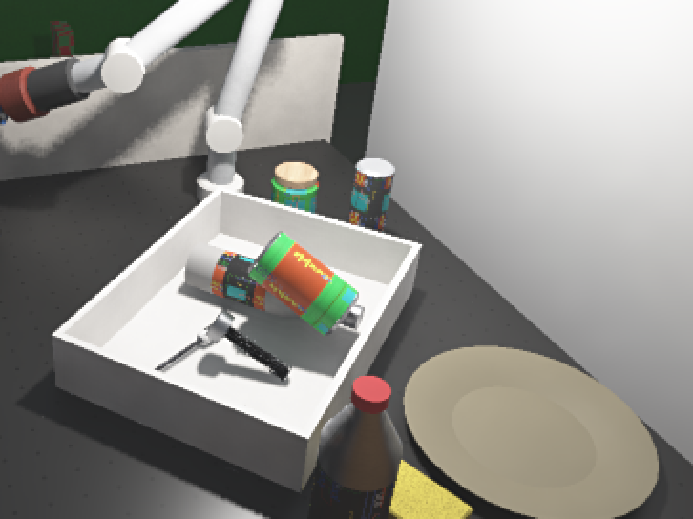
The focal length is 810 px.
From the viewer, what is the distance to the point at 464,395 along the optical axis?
977 millimetres

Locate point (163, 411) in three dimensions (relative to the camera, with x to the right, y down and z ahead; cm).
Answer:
(-19.2, 15.9, 83.8)

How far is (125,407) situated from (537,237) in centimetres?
67.0

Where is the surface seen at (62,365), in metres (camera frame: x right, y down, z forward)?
(-0.314, 0.118, 0.864)

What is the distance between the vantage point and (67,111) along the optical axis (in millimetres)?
1250

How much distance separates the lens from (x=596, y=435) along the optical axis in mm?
953

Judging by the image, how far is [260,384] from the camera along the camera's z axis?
0.94 metres

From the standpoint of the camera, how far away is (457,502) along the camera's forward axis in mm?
800

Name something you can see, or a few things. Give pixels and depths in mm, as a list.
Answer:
- sponge [424,518]: 778 mm
- bolt [256,353]: 936 mm
- plate [531,434]: 942 mm

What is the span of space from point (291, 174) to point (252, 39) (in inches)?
7.98

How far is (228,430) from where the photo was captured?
81.6cm

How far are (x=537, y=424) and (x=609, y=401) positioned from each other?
0.302ft

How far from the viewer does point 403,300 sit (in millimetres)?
1101

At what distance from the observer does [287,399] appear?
0.93m
